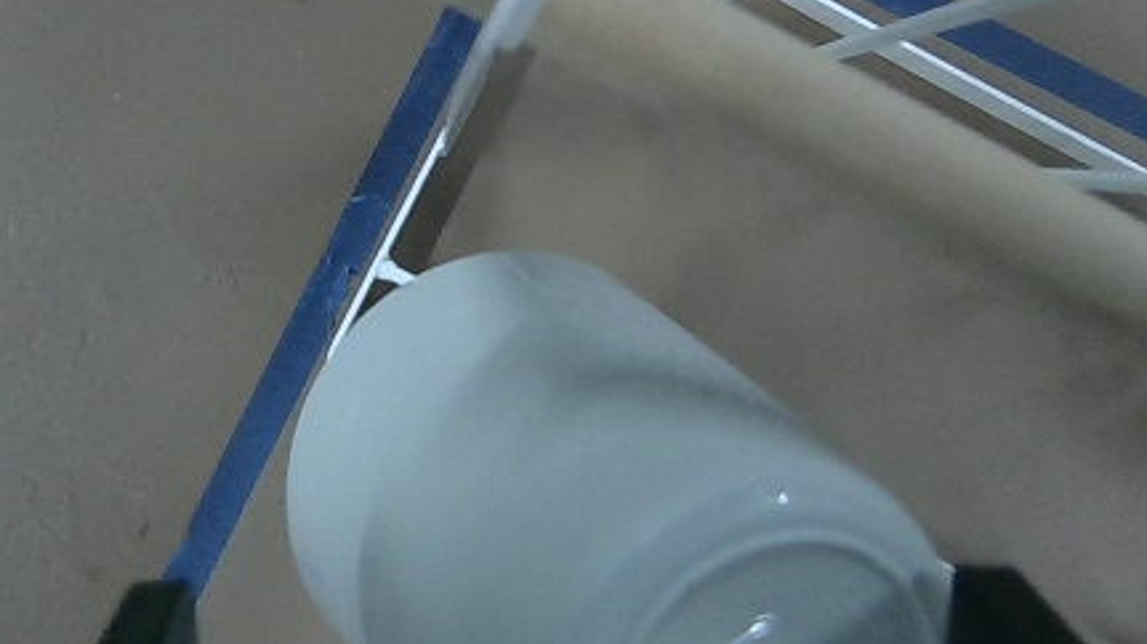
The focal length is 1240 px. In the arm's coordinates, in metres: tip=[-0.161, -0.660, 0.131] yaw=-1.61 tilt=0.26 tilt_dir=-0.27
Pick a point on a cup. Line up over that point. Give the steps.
Cup: pixel (602, 557)
Spot straight below the gripper: (565, 602)
Offset right in the picture ≈ 0.001 m
Offset up in the picture ≈ 0.010 m
Picture right, in the arm's axes = (cos(yaw), sin(yaw)) = (cos(-1.61), sin(-1.61)) = (-0.039, -0.999)
Picture up, in the arm's axes = (-sin(yaw), cos(yaw)) = (0.999, -0.039)
Move = offset right * picture right + offset up * picture up = 0.001 * (-0.039, -0.999) + 0.010 * (0.999, -0.039) = (0.010, -0.001) m
Goal = tip + move = (-0.161, -0.660) + (0.010, -0.001) = (-0.151, -0.661) m
Distance to move = sqrt(0.010^2 + (-0.001)^2) = 0.010 m
Lined up before moving (within 0.02 m)? 0.010 < 0.02, so yes
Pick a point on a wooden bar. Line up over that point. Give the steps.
Wooden bar: pixel (868, 118)
Spot straight below the gripper: (565, 602)
Offset right in the picture ≈ 0.025 m
Offset up in the picture ≈ 0.054 m
Picture right, in the arm's axes = (cos(yaw), sin(yaw)) = (cos(-1.61), sin(-1.61)) = (-0.039, -0.999)
Picture up, in the arm's axes = (-sin(yaw), cos(yaw)) = (0.999, -0.039)
Move = offset right * picture right + offset up * picture up = 0.025 * (-0.039, -0.999) + 0.054 * (0.999, -0.039) = (0.053, -0.027) m
Goal = tip + move = (-0.161, -0.660) + (0.053, -0.027) = (-0.108, -0.687) m
Distance to move = sqrt(0.053^2 + (-0.027)^2) = 0.059 m
Lined up before moving (within 0.02 m)? 0.059 >= 0.02, so no
